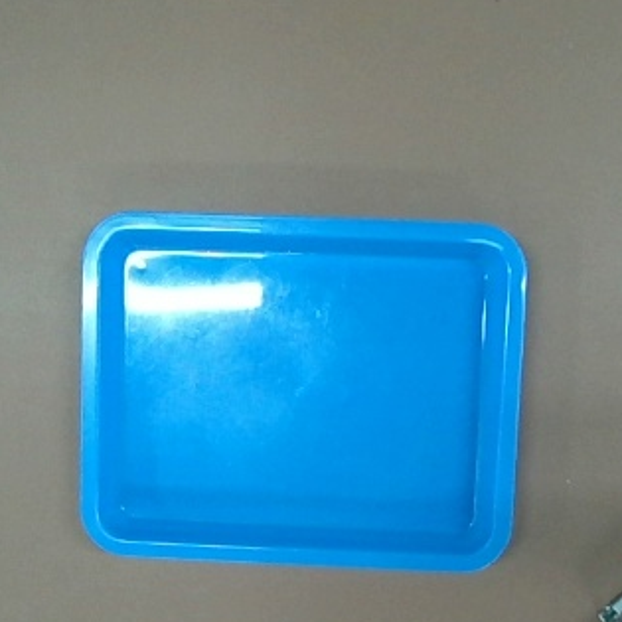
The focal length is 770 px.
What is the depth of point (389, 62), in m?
0.59
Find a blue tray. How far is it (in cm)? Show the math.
Location: (301, 382)
Endpoints: (81, 384), (517, 399)
Size in pixels = sqrt((517 - 81)**2 + (399 - 384)**2) = 436 px
Actual size ~ 33.4 cm
Distance from the camera = focal length * actual size / size in pixels = 770 * 33.4 / 436 = 59.0 cm
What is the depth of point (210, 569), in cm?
62.7
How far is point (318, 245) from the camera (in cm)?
58.9
